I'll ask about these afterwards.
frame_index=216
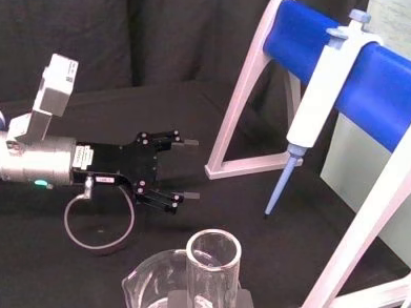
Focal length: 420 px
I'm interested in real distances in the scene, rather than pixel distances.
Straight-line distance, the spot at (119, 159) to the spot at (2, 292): 20.4 cm.
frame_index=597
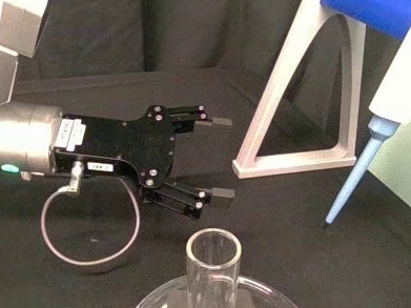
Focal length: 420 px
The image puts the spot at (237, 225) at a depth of 44.8 cm.
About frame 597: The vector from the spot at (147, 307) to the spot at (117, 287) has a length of 19.5 cm.
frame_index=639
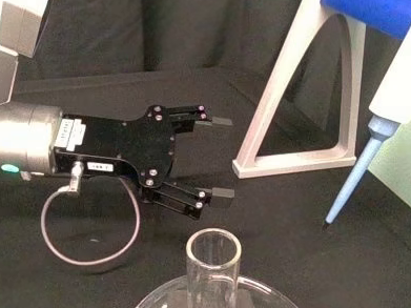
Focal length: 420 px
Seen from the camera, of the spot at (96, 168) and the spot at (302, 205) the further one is the spot at (302, 205).
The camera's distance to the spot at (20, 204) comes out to 43.8 cm.
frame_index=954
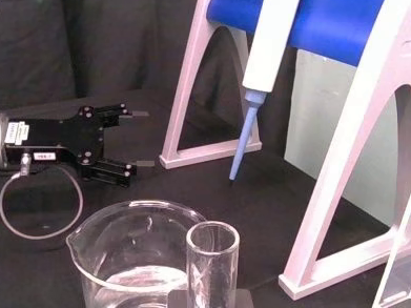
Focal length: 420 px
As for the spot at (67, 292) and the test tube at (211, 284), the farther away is the spot at (67, 292).
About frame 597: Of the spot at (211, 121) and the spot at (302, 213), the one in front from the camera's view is the spot at (211, 121).
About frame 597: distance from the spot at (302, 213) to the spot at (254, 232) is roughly 6.8 cm
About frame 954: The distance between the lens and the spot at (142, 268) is 32.6 cm.
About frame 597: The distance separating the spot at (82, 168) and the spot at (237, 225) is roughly 19.1 cm.
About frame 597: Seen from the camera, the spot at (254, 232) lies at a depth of 44.3 cm.
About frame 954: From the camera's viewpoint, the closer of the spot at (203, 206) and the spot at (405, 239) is the spot at (405, 239).
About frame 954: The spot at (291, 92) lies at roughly 97.8 cm from the camera.
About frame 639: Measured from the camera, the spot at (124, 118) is 62.8 cm away.
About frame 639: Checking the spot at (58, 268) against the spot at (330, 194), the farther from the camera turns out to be the spot at (330, 194).
